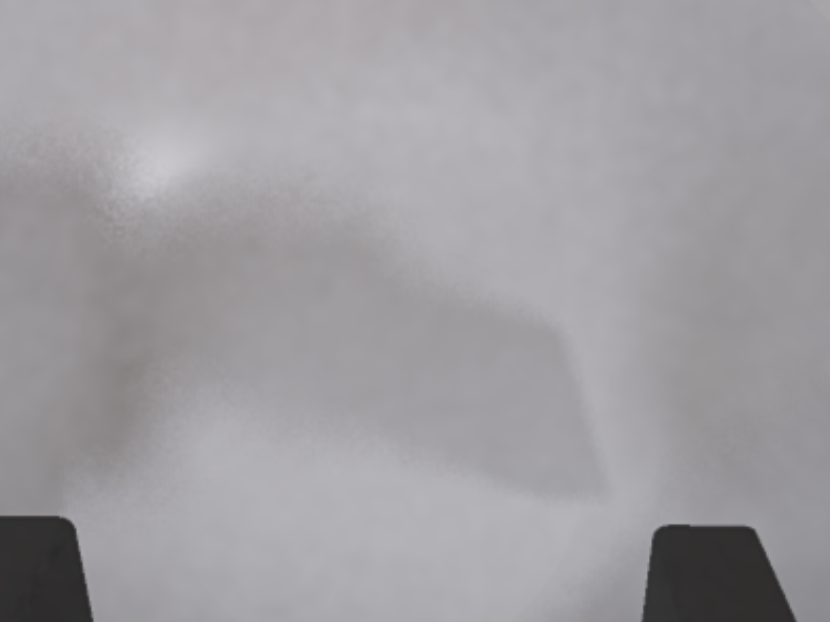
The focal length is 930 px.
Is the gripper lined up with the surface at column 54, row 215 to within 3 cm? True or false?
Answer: false
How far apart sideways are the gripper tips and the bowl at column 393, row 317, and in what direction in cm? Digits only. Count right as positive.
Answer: 0.2
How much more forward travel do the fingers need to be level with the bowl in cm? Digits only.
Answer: 4.2
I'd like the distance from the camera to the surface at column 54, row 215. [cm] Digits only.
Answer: 14.9
